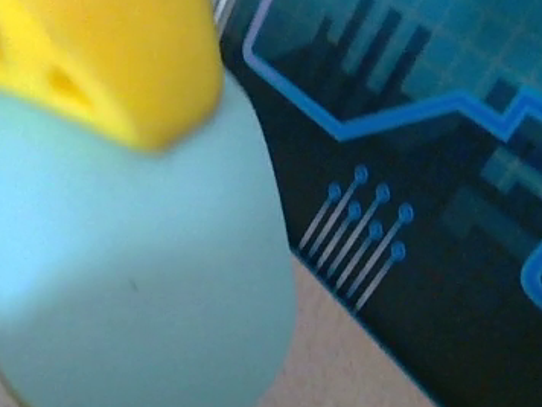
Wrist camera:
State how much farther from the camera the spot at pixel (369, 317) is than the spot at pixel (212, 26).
About 0.641 m.
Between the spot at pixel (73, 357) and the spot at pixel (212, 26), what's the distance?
They're about 0.045 m apart.
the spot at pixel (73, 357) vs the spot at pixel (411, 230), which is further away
I think the spot at pixel (411, 230).
